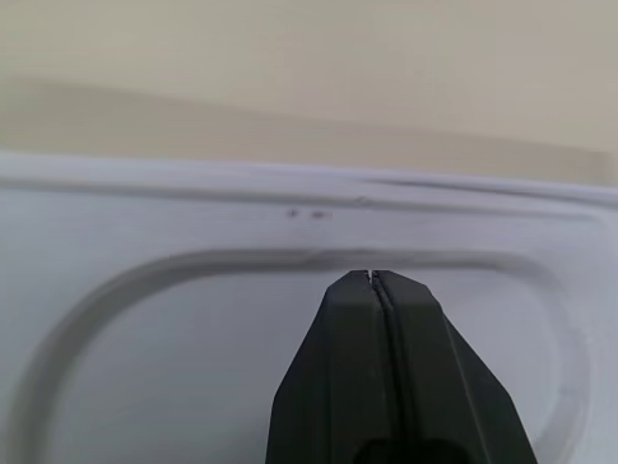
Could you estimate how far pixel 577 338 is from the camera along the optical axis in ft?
0.40

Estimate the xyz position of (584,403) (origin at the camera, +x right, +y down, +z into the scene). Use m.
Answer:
(0.068, 0.043, 0.121)

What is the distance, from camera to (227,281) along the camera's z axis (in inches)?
3.67

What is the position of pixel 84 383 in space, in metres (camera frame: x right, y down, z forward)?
(-0.036, 0.024, 0.081)

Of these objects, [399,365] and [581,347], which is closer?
[399,365]

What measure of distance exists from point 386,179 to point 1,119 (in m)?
0.07

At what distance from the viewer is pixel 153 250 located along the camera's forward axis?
3.57 inches

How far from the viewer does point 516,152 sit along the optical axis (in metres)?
0.13

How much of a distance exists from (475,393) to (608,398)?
0.08 m

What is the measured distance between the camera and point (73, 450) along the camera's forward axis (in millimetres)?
80

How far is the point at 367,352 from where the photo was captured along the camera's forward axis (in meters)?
0.07

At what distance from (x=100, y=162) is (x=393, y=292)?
5.9 cm

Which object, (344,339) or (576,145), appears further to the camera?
(576,145)

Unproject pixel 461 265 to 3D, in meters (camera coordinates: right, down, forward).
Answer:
(0.035, 0.008, 0.114)

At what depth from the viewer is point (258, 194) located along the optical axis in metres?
0.10

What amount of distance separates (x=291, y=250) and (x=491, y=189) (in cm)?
5.4

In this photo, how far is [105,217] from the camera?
3.54 inches

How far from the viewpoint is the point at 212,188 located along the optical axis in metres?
0.10

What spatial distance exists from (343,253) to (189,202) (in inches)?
1.25

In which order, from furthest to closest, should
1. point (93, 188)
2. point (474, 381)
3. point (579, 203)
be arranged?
point (579, 203) > point (93, 188) > point (474, 381)

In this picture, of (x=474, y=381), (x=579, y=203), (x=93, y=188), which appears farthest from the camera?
(x=579, y=203)

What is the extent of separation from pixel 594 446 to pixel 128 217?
0.12 m

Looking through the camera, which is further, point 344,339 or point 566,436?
point 566,436
